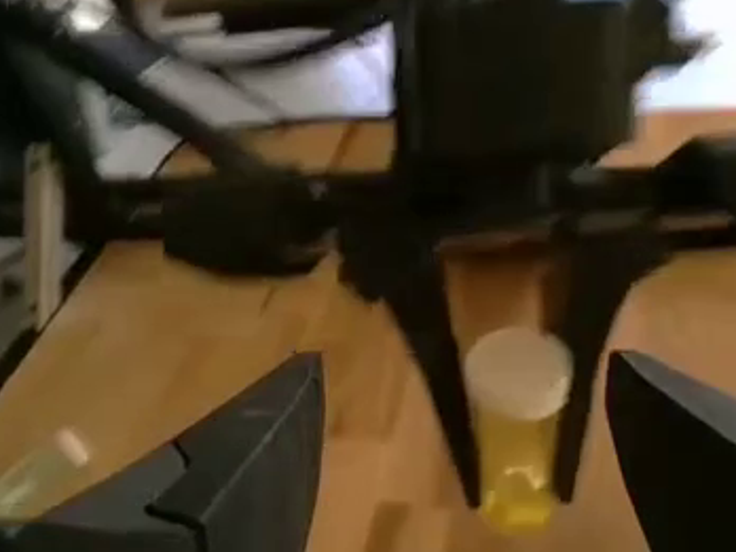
The arm's lateral step to align the jaws with the yellow bottle at (517,362) is 1.7cm to the right.
Looking down the gripper's axis, the fingertips are behind the yellow bottle at (517,362) by 6.6cm.
